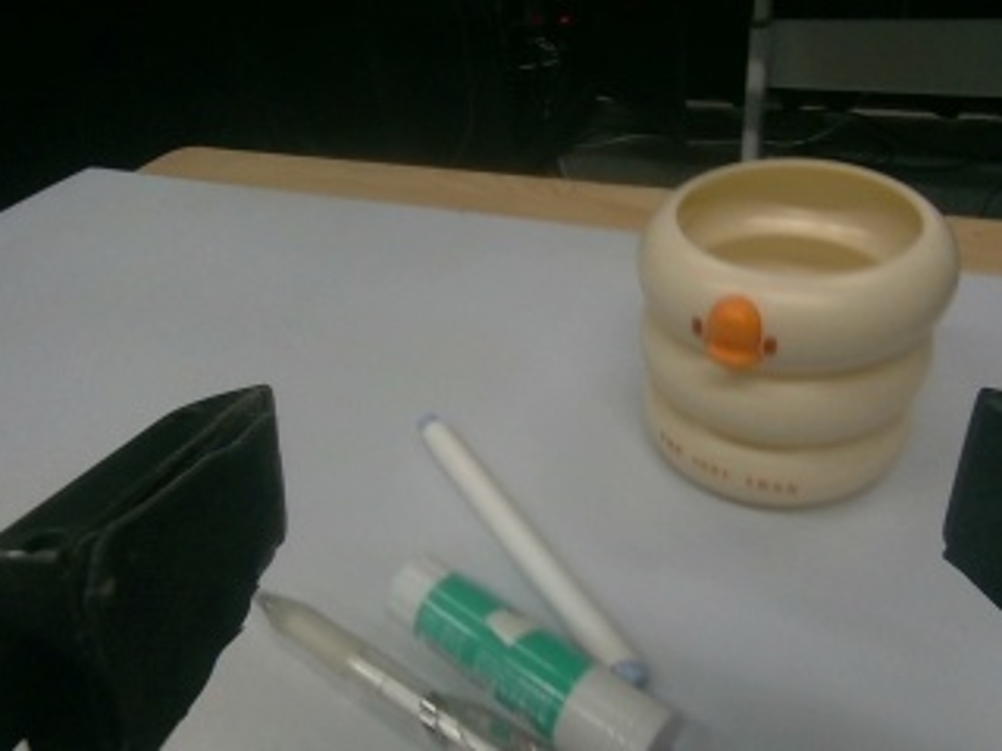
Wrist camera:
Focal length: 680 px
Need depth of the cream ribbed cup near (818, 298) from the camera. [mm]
194
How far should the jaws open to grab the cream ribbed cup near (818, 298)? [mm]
91
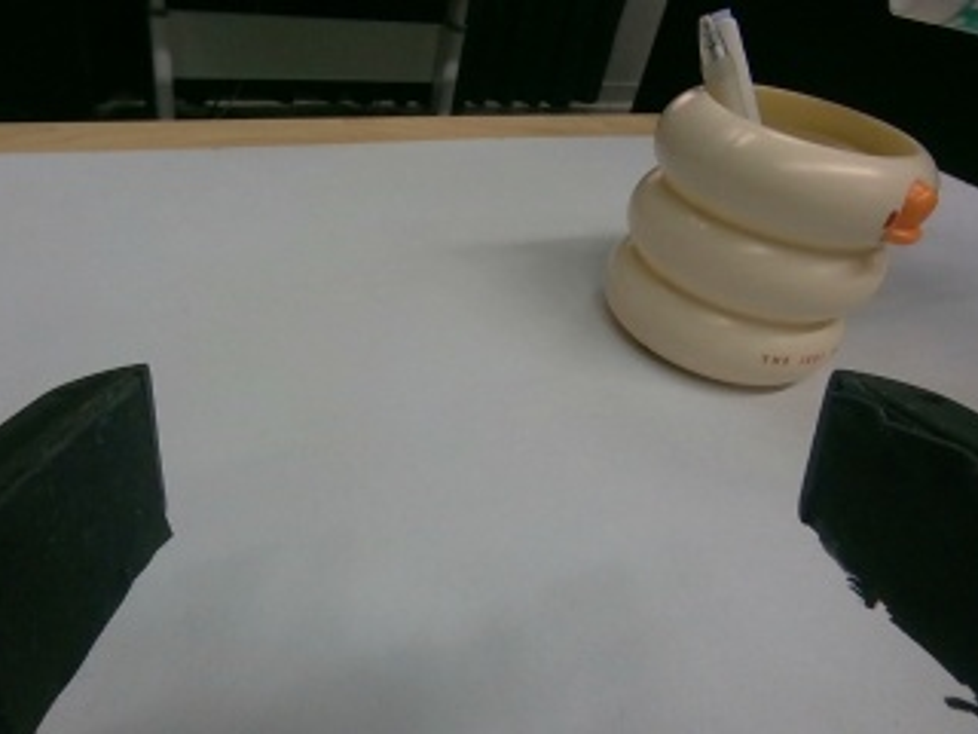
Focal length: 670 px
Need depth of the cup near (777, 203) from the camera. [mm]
225
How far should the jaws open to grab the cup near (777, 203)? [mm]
96
